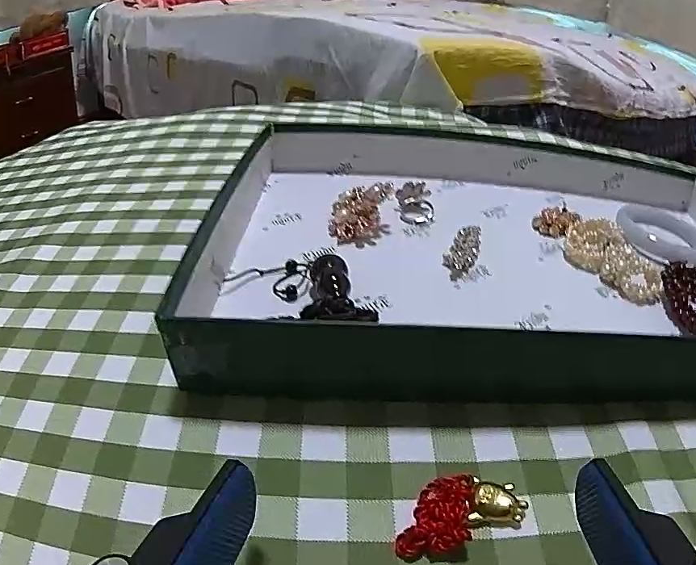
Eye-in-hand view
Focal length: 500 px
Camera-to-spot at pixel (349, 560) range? Around 12.3 centimetres.
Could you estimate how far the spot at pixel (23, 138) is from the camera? Around 165.9 centimetres.
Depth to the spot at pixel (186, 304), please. Around 18.0 centimetres.
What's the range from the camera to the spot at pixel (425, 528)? Around 12.4 centimetres.
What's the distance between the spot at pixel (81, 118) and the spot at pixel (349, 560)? Around 235.7 centimetres.
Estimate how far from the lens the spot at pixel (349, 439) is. Around 15.9 centimetres.
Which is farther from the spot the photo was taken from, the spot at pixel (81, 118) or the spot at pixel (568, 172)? The spot at pixel (81, 118).
